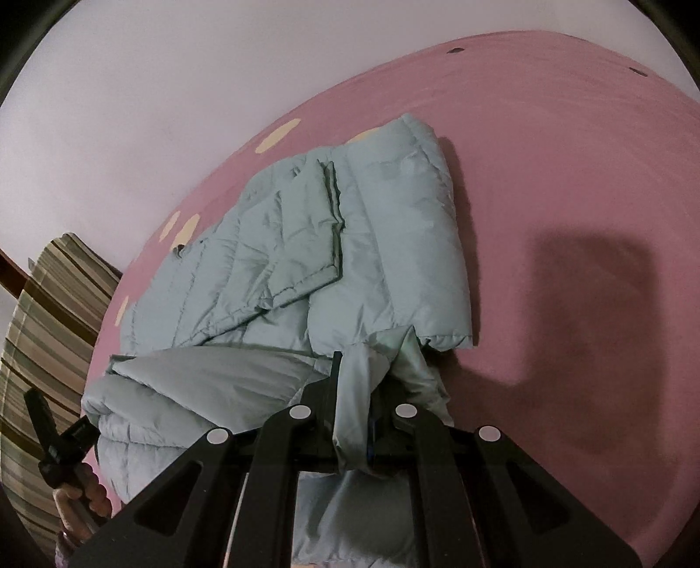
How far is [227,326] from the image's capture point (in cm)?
17.6

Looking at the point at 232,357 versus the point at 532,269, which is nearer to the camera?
the point at 532,269

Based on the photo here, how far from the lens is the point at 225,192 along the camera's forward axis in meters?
0.439

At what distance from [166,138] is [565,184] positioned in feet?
2.796

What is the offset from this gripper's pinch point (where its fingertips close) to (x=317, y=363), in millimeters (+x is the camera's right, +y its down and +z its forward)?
(-21, 3, 19)

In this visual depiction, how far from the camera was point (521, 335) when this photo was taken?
10.6 cm

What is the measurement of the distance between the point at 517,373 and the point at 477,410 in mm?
24

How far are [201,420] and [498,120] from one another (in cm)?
33.3

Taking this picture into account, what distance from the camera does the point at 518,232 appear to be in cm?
13.1

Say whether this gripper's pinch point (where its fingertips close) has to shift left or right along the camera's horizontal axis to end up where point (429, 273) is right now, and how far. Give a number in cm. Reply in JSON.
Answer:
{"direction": "right", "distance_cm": 3.4}

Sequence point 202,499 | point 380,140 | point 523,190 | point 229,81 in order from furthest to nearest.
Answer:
1. point 229,81
2. point 380,140
3. point 523,190
4. point 202,499

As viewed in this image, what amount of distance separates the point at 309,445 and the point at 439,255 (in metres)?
0.099

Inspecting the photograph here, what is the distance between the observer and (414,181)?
14.9cm

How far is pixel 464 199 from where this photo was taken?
0.534 feet

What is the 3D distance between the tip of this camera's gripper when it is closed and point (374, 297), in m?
0.036

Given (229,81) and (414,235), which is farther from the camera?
(229,81)

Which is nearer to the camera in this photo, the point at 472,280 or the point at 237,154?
the point at 472,280

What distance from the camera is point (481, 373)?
0.108 metres

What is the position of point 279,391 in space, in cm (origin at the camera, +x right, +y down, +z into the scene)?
(-3.8, 5.1, 13.1)

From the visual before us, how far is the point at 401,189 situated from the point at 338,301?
75mm

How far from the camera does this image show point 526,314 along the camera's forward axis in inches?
4.31

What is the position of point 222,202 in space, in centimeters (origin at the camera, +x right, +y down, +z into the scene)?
(-22.8, -15.9, 41.7)

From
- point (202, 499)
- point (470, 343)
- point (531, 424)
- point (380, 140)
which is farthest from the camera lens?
point (380, 140)

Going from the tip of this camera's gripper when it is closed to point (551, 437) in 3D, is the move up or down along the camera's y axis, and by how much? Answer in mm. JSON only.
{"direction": "down", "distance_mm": 23}

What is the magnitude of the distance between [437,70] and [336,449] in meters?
0.480

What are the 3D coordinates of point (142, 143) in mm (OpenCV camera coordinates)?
(-619, -444, 523)

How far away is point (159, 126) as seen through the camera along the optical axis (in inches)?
19.62
